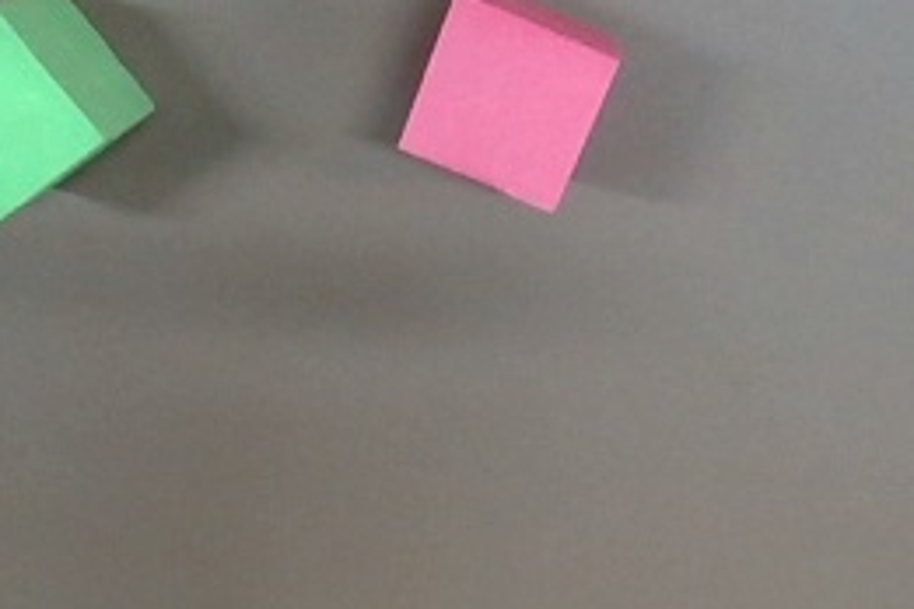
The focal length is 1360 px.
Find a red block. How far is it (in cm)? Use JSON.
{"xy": [513, 96], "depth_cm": 46.6}
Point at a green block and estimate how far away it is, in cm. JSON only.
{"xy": [19, 103], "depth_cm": 47.6}
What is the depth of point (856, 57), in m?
0.508
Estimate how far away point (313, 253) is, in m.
0.553
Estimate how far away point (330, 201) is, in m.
0.544
